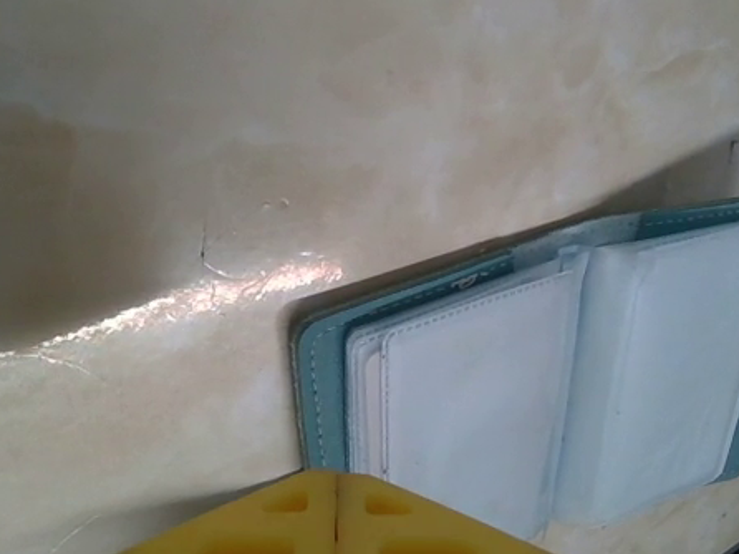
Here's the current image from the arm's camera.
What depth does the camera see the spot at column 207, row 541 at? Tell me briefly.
The spot at column 207, row 541 sits about 7.1 centimetres away.

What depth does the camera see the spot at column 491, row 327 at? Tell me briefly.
The spot at column 491, row 327 sits about 15.1 centimetres away.

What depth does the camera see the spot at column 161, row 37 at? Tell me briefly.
The spot at column 161, row 37 sits about 9.7 centimetres away.

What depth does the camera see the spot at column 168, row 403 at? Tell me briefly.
The spot at column 168, row 403 sits about 12.3 centimetres away.

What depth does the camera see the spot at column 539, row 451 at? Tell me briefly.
The spot at column 539, row 451 sits about 18.4 centimetres away.

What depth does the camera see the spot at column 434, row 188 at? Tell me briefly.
The spot at column 434, row 188 sits about 13.9 centimetres away.

